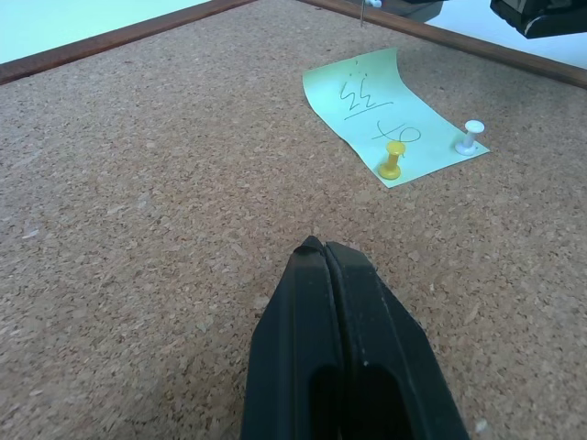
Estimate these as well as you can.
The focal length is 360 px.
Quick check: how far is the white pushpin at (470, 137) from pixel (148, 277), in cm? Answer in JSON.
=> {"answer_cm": 12.5}
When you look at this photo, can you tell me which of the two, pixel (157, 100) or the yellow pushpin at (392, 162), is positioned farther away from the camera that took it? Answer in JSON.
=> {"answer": "pixel (157, 100)"}
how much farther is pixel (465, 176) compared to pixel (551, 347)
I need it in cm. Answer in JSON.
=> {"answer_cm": 4.3}
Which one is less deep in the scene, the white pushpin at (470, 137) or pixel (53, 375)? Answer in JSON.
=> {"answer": "pixel (53, 375)"}
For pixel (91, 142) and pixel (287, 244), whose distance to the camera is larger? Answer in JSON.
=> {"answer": "pixel (91, 142)"}
